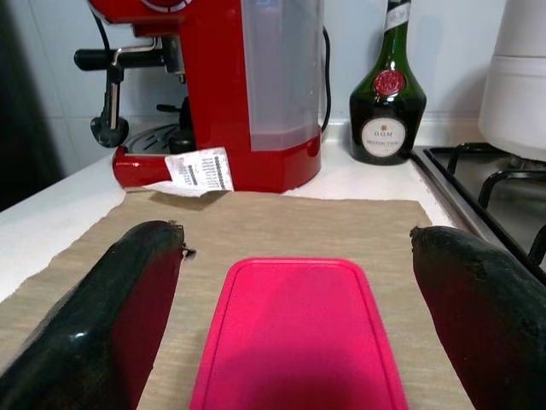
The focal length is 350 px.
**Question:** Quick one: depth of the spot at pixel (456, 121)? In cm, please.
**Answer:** 53.4 cm.

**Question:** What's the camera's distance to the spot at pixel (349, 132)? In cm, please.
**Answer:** 56.1 cm.

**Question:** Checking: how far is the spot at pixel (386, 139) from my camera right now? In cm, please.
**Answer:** 45.4 cm.

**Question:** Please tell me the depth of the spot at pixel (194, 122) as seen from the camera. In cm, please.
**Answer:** 38.2 cm.

